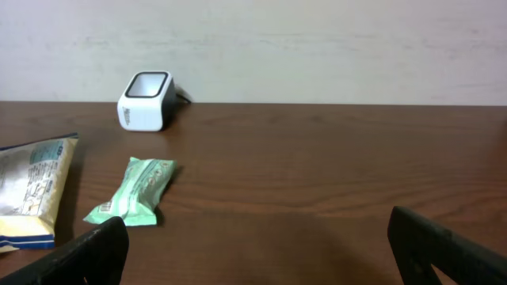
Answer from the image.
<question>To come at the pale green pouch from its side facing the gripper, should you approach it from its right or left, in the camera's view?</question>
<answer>Right</answer>
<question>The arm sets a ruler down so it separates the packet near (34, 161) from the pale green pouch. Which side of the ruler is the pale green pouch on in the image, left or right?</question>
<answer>Right</answer>
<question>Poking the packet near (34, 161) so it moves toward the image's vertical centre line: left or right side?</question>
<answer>Left</answer>
